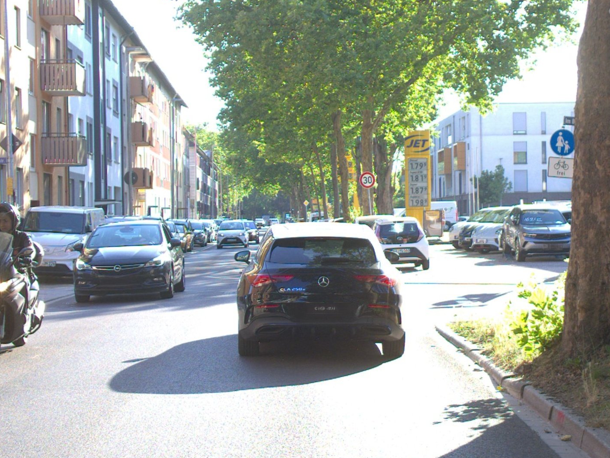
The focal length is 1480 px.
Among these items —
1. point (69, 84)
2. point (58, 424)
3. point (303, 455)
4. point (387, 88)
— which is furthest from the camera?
point (69, 84)

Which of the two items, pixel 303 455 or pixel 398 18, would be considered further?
pixel 398 18

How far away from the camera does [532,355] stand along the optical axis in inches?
551

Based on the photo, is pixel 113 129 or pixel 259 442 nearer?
pixel 259 442

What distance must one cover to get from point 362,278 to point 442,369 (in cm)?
121

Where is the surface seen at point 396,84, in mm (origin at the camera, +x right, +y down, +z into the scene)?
(3019, -4765, 49038)

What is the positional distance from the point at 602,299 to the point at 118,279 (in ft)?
50.3

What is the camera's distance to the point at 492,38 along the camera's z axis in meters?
55.3

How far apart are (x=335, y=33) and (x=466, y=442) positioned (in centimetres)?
3988

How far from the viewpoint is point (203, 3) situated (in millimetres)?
54319

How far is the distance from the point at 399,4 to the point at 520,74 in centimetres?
479

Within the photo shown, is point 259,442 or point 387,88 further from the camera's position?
point 387,88

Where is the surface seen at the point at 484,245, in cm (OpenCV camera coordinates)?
(624, 56, 5136)

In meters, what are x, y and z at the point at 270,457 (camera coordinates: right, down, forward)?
(-0.22, 1.45, 9.45)

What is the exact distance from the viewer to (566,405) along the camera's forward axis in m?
11.0

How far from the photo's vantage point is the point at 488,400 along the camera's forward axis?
12.3 metres

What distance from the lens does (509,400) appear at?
1243 centimetres

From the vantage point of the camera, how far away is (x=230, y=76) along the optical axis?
6357cm

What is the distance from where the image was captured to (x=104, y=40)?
2847 inches

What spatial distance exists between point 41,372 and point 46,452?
17.9 ft

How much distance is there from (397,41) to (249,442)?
38447 mm

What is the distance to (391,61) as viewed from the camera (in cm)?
4777

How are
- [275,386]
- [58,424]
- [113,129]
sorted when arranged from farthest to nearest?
1. [113,129]
2. [275,386]
3. [58,424]
